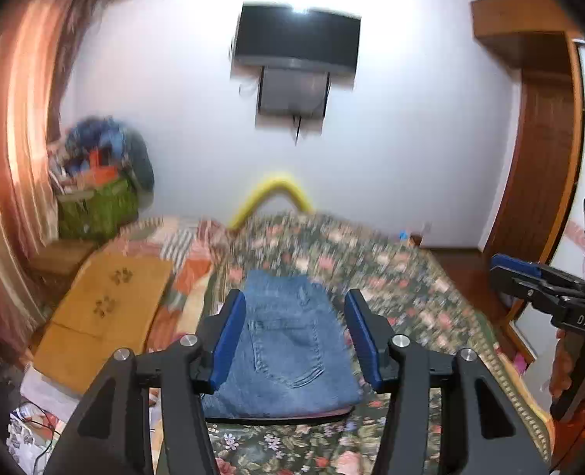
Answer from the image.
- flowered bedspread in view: 1
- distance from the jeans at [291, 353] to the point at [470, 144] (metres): 2.098
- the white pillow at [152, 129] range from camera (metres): not in frame
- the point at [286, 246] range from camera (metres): 0.724
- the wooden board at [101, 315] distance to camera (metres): 0.458
